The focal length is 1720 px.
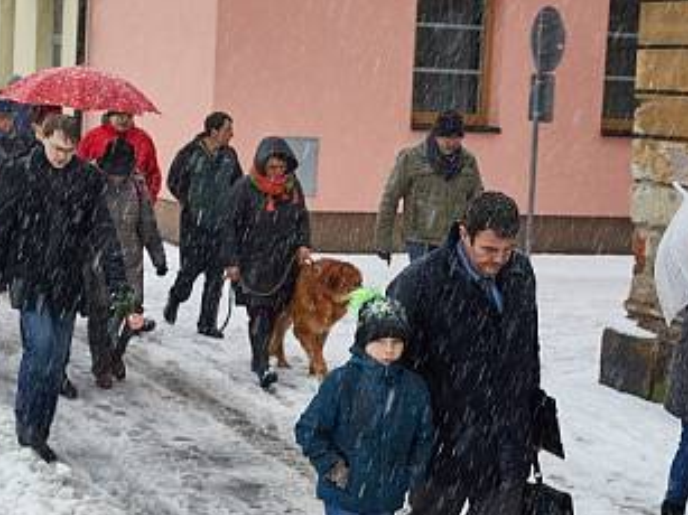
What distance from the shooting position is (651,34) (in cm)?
1201

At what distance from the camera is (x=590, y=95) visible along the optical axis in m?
19.8

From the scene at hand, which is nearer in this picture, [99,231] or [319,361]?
[99,231]

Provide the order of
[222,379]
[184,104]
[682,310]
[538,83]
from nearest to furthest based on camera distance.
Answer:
[682,310]
[222,379]
[538,83]
[184,104]

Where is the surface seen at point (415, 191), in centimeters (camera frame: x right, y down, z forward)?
(52, -49, 1285)

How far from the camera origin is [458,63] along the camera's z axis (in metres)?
19.3

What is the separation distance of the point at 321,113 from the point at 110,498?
10.4 meters

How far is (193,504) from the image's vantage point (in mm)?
8327

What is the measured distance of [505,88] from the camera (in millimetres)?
19190

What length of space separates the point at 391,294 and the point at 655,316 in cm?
621

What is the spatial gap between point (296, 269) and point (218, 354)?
1.28m

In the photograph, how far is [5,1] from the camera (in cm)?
2534

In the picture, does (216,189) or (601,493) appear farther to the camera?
(216,189)

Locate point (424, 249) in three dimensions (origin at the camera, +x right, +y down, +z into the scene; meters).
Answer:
(0.58, -0.06, 12.73)

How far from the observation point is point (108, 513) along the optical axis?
7.96m

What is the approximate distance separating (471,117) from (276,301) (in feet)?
26.6

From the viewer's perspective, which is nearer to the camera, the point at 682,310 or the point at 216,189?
the point at 682,310

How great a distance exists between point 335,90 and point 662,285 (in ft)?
36.0

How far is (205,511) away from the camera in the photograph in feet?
27.0

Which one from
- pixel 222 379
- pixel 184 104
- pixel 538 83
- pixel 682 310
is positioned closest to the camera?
pixel 682 310

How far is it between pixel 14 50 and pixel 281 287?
47.0 feet

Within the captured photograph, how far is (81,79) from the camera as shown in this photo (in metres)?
11.9

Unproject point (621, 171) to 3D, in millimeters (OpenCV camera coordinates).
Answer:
(3152, -984, 20087)
